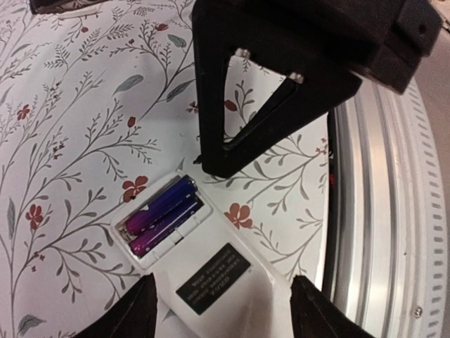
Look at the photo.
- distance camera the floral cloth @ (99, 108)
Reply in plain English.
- Close to 154 millimetres.
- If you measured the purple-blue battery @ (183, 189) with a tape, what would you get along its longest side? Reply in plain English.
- Probably 43 millimetres.
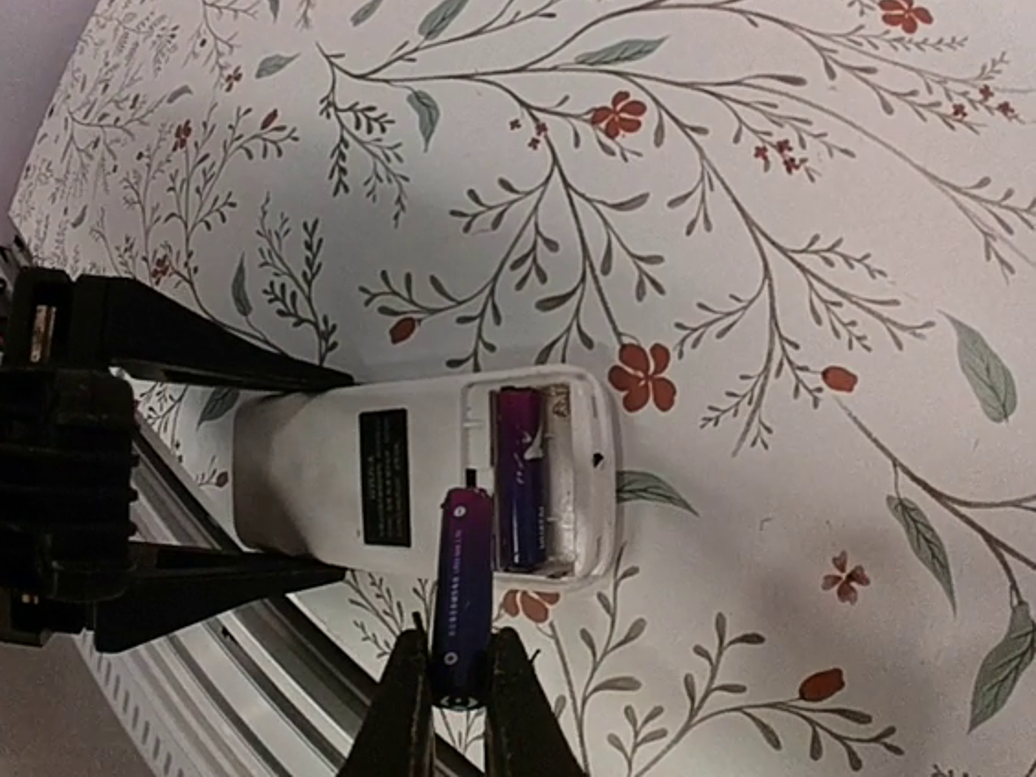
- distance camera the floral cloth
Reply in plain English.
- Close to 152 millimetres.
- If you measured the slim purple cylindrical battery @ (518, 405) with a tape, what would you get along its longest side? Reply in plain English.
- Probably 45 millimetres.
